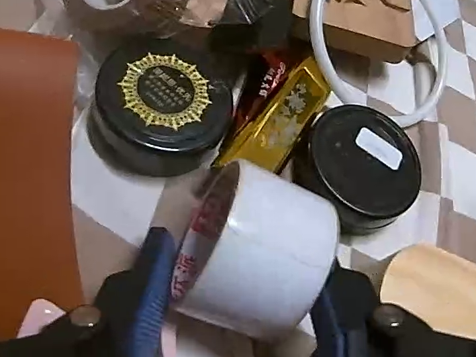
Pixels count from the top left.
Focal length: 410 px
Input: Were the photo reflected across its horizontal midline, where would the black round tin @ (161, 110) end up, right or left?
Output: Left
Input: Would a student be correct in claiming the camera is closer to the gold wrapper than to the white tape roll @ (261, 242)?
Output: No
